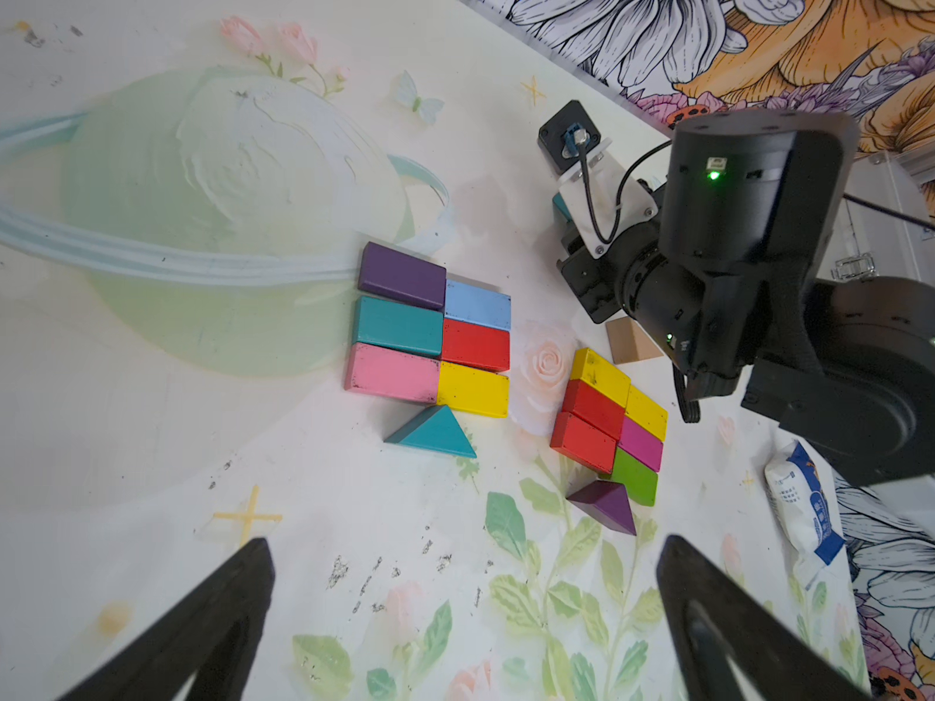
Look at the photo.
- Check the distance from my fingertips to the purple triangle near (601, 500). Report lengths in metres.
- Approximately 0.251 metres
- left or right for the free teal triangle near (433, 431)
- Left
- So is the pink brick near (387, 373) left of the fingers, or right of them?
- Left
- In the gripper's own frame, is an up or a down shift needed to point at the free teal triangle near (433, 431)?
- Down
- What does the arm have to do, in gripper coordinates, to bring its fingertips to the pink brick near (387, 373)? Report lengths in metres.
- Left: 0.054 metres; down: 0.046 metres; forward: 0.157 metres
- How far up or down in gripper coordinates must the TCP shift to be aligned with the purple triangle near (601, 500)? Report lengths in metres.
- Down: 0.160 metres
